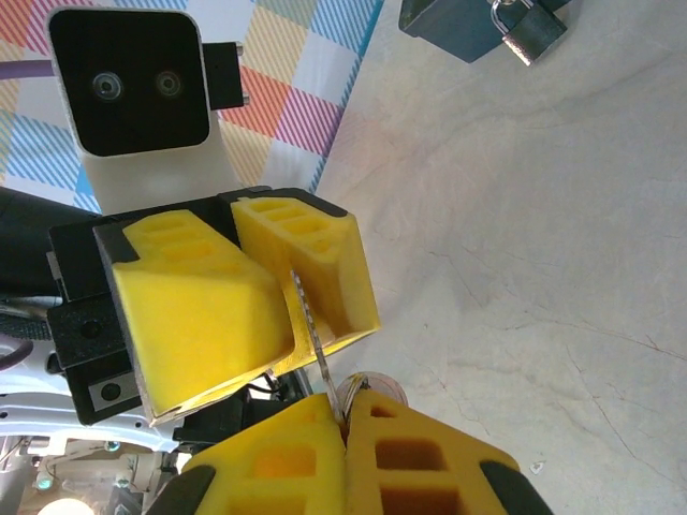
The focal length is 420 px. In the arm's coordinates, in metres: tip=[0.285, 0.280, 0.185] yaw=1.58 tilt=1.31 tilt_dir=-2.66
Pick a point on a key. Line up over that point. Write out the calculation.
Key: at (315, 343)
Spot straight below the gripper: (345, 417)
Gap right in the picture: about 0.011 m, after correcting for the viewing angle (in raw pixels, the point is left of the landing spot)
Gap up in the picture: about 0.011 m
Picture right, in the arm's axes = (cos(yaw), sin(yaw)) = (cos(1.58), sin(1.58)) = (-0.009, 1.000)
Picture up, in the arm's axes = (-sin(yaw), cos(yaw)) = (-1.000, -0.009)
Move = gap right * picture right + gap up * picture up = 0.011 * (-0.009, 1.000) + 0.011 * (-1.000, -0.009) = (-0.011, 0.011) m
Target = tip + move = (0.285, 0.280) + (-0.011, 0.011) = (0.274, 0.291) m
Length of the move = sqrt((-0.011)^2 + 0.011^2) = 0.016 m
Already lined up (within 0.02 m)? 0.016 < 0.02, so yes
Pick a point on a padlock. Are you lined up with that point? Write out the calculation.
Padlock: at (522, 35)
Spot straight below the gripper: (345, 417)
Gap right in the picture: about 0.008 m
Gap up in the picture: about 0.267 m
Picture right, in the arm's axes = (cos(yaw), sin(yaw)) = (cos(1.58), sin(1.58)) = (-0.009, 1.000)
Picture up, in the arm's axes = (-sin(yaw), cos(yaw)) = (-1.000, -0.009)
Move = gap right * picture right + gap up * picture up = 0.008 * (-0.009, 1.000) + 0.267 * (-1.000, -0.009) = (-0.267, 0.006) m
Target = tip + move = (0.285, 0.280) + (-0.267, 0.006) = (0.018, 0.286) m
Length of the move = sqrt((-0.267)^2 + 0.006^2) = 0.267 m
Lined up (within 0.02 m)? 0.267 >= 0.02, so no
